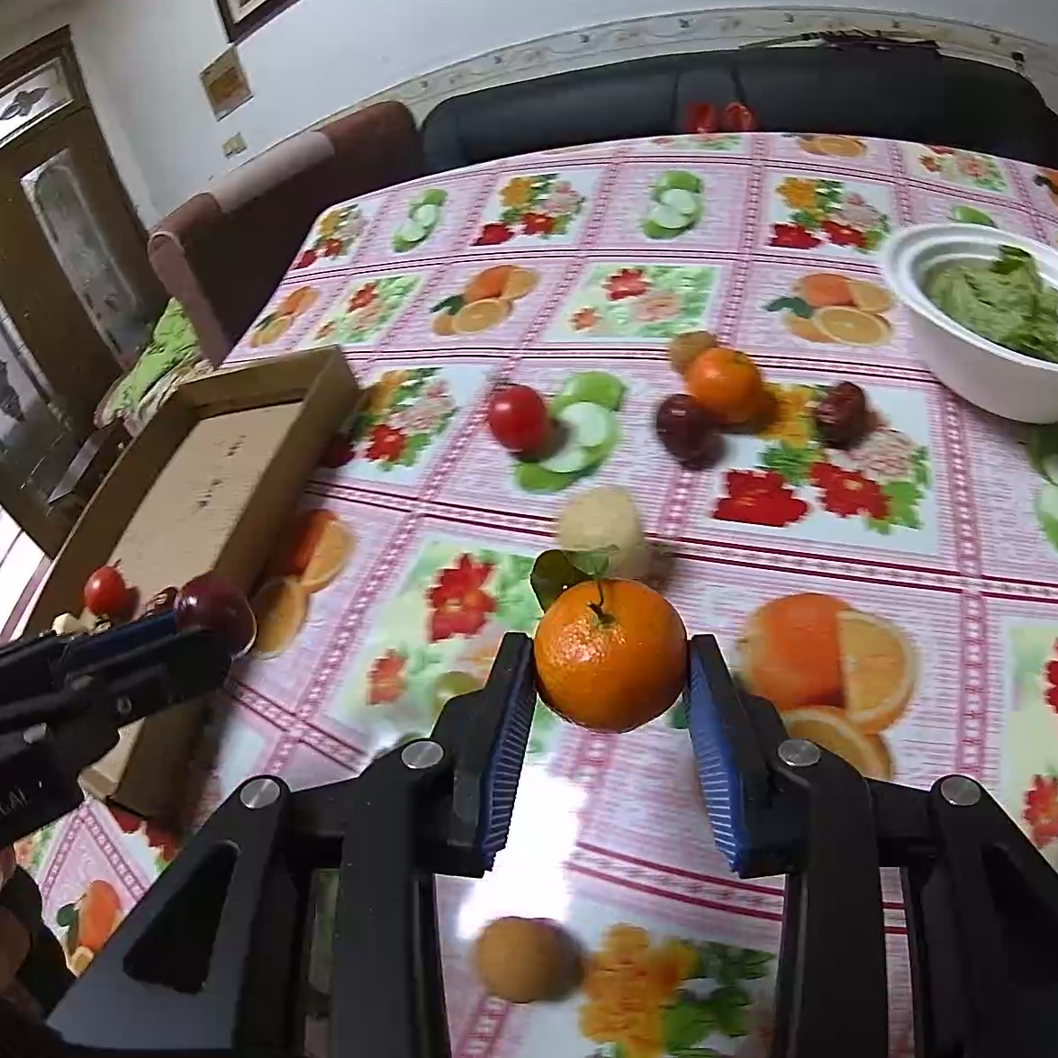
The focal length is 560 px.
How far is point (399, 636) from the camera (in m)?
0.21
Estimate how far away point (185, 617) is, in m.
0.13
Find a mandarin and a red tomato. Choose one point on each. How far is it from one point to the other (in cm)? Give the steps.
Mandarin: pixel (608, 653), depth ~ 10.5 cm
Red tomato: pixel (518, 416), depth ~ 25.5 cm
Offset across the image ~ 8.2 cm
Depth offset = 25.5 - 10.5 = 15.0 cm
Distance = sqrt(offset across the image**2 + depth offset**2) = sqrt(8.2**2 + 15.0**2) = 17.1 cm
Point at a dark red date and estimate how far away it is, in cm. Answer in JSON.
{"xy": [841, 412], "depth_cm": 22.5}
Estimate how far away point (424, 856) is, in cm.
6.0
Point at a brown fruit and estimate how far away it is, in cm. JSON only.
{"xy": [686, 347], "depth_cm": 26.4}
